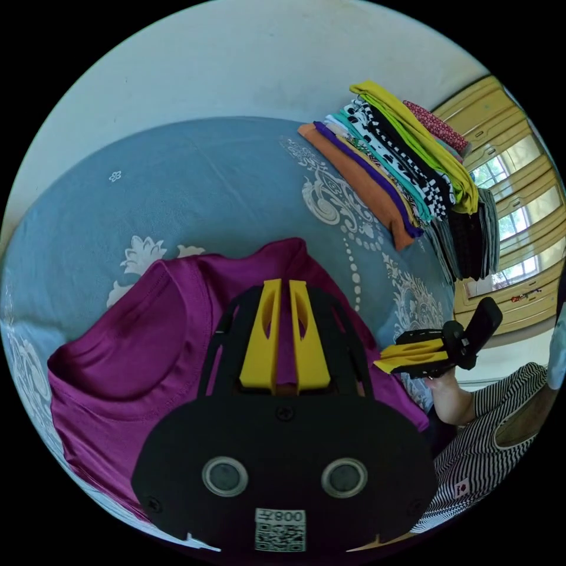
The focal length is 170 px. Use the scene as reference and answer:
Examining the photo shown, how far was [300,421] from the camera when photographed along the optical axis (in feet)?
0.145

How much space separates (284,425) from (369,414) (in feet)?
0.100

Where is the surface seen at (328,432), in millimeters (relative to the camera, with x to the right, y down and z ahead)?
(14, 47, 41)

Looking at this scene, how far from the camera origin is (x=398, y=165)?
30.1 cm

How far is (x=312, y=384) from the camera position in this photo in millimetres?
62

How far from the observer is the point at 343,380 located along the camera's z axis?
6.1 cm

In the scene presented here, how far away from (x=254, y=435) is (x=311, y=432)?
0.018 metres

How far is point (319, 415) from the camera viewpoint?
46mm

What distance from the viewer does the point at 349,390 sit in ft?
0.188

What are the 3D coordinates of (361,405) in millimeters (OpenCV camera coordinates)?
(28, 43, 47)

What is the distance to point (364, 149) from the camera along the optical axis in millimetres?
331

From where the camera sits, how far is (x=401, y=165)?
0.972 ft

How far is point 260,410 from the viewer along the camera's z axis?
47 mm

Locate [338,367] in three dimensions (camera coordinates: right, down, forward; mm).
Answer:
(24, 36, 66)
